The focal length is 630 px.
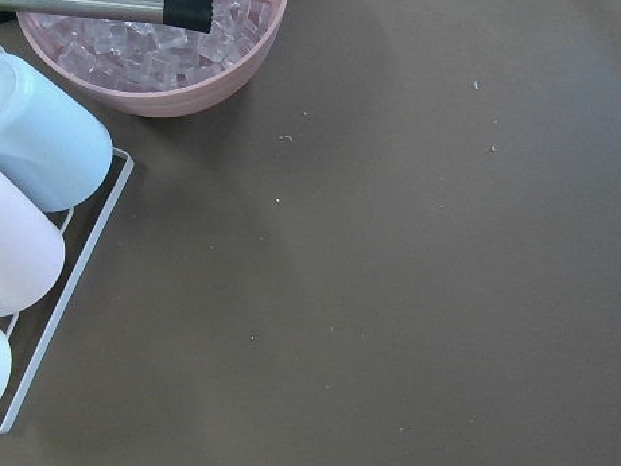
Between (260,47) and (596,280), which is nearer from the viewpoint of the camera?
(260,47)

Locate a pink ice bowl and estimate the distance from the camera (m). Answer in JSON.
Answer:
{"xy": [159, 104], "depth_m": 0.455}

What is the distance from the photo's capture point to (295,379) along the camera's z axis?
461mm

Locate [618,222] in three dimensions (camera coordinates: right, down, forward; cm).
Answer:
(24.4, -0.8, 50.2)

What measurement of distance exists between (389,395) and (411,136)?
0.21 meters

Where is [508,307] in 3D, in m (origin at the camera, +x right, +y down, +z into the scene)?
(0.150, 0.057, 0.480)

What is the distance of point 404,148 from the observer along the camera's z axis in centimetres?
51.8

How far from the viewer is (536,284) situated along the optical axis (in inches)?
19.13

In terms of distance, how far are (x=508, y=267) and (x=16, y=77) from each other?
1.201 feet

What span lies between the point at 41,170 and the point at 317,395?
0.800ft

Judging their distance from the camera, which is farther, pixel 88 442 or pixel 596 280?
pixel 596 280

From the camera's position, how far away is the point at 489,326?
0.47m

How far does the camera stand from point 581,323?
0.48m

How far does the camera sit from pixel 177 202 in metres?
0.50

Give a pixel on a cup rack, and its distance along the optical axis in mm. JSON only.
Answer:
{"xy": [62, 298], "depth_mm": 470}

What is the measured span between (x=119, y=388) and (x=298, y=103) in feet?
0.88

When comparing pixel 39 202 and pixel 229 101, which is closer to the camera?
pixel 39 202

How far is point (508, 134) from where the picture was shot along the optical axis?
1.718ft

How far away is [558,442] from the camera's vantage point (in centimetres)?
45.1
